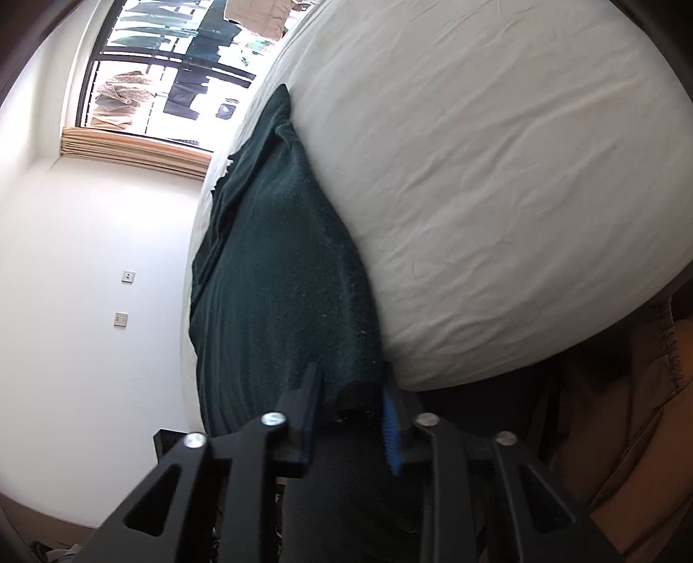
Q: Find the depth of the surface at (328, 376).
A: Approx. 11.6 cm
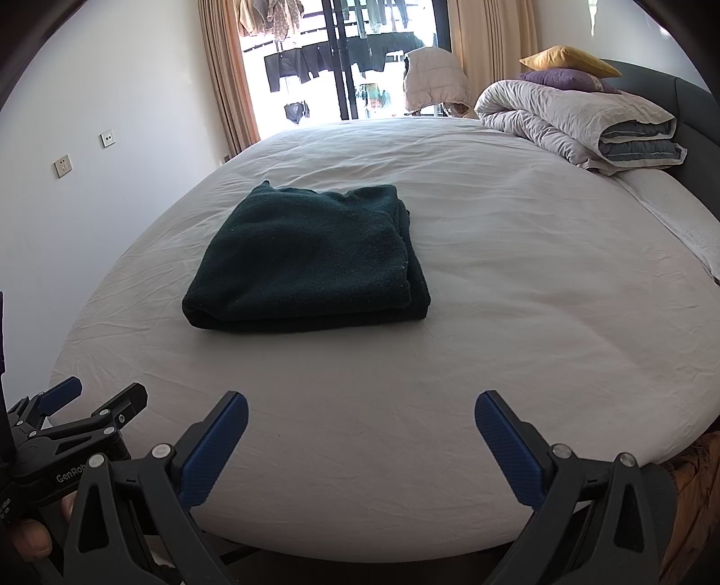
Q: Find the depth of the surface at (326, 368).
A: Approx. 22.0 cm
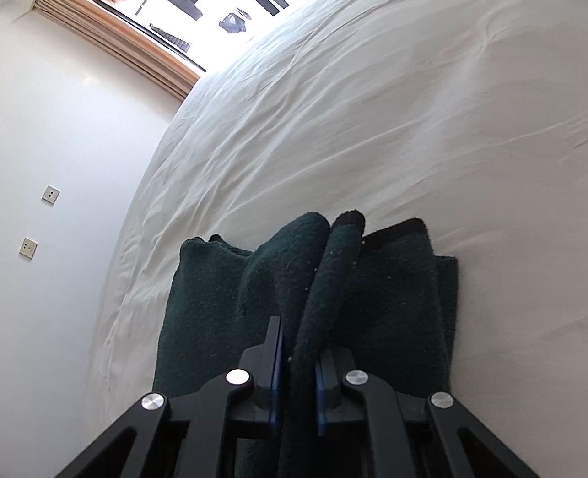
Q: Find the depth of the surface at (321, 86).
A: Approx. 31.4 cm
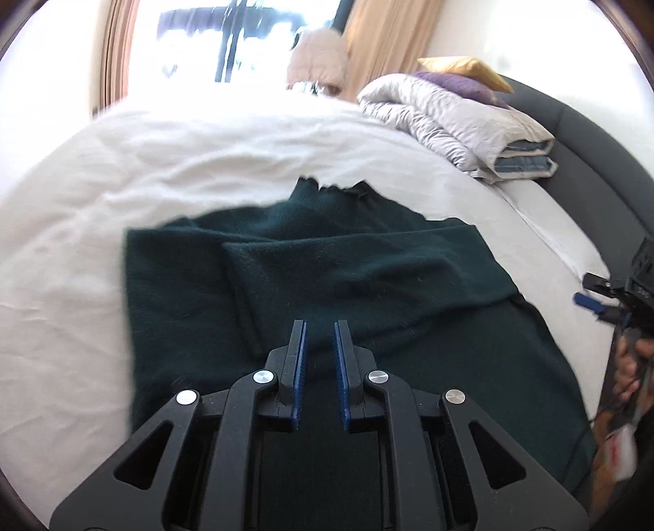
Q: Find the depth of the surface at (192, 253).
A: Approx. 16.7 cm
